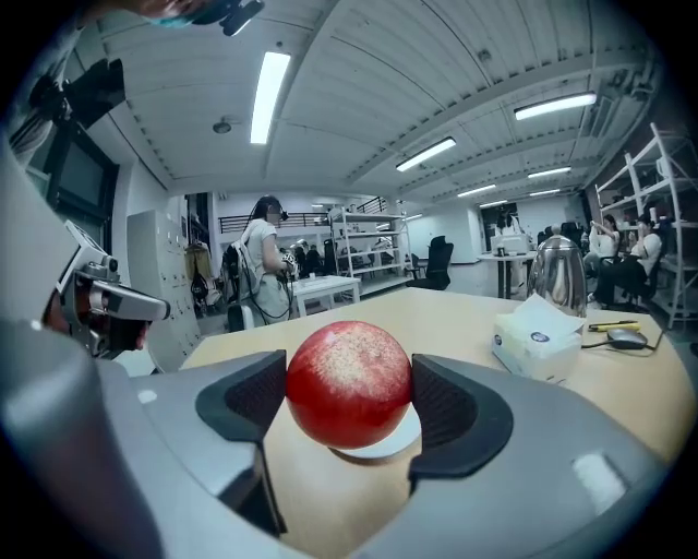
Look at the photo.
Of the apple @ column 350, row 382 and the surface at column 219, row 171, the camera is closer to the apple @ column 350, row 382.
In this image, the depth of the surface at column 289, row 323 is roughly 0.6 meters.
The nearer to the camera, of the surface at column 387, row 122 and the surface at column 476, row 336, is the surface at column 476, row 336.
From the camera, the surface at column 416, row 185 is more distant than the surface at column 361, row 155 by 1.4 meters.
The picture puts the surface at column 209, row 273 at a depth of 2.8 meters.
